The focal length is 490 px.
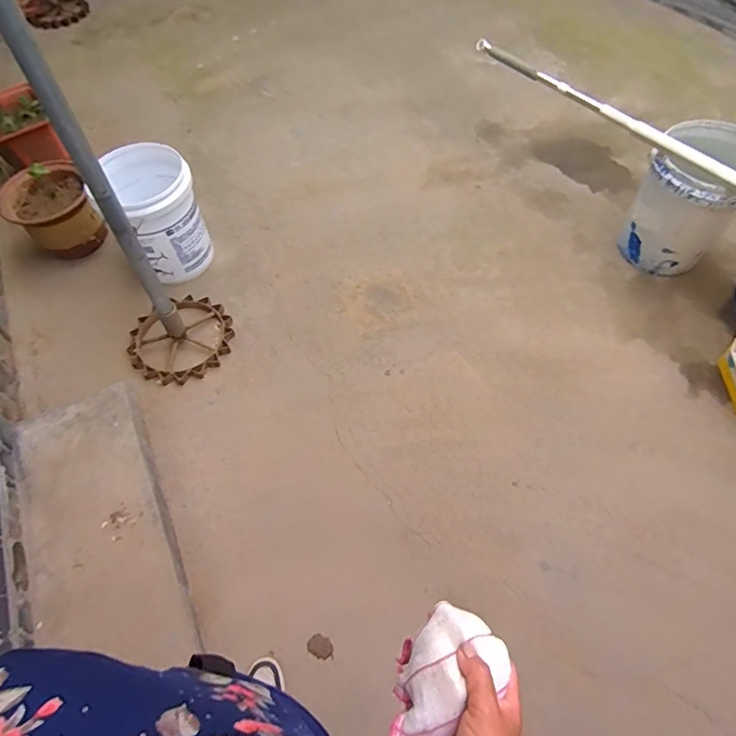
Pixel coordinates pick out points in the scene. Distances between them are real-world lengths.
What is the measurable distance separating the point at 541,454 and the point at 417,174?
108.6 cm

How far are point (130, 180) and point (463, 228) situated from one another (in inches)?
41.03

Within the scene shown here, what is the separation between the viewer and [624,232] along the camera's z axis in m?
1.527

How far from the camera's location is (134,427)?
4.117 feet

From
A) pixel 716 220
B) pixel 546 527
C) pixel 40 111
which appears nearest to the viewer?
pixel 546 527

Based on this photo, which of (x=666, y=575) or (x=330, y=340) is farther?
(x=330, y=340)

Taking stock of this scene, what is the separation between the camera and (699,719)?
3.213ft

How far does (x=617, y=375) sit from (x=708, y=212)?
0.493 metres

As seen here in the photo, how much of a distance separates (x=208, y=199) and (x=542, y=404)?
1311mm

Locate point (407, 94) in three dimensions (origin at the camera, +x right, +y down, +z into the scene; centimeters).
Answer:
(16.5, -114.0, 202.6)

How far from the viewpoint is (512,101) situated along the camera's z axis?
195.0 centimetres

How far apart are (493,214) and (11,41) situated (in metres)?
1.361

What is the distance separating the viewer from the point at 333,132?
1.887 meters

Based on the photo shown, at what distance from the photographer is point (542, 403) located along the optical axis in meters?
1.339

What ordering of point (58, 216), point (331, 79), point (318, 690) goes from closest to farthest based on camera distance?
point (318, 690)
point (58, 216)
point (331, 79)

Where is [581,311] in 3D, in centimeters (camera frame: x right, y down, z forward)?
(64.8, -17.2, 147.7)

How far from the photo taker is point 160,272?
1.489m

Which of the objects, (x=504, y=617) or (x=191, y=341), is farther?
(x=191, y=341)

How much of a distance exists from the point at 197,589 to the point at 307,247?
107.1 centimetres

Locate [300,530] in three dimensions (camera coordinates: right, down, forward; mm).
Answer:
(-169, 406, 1220)

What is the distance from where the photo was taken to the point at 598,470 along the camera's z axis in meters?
1.243

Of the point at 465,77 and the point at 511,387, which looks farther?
the point at 465,77

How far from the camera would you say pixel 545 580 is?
3.703 ft
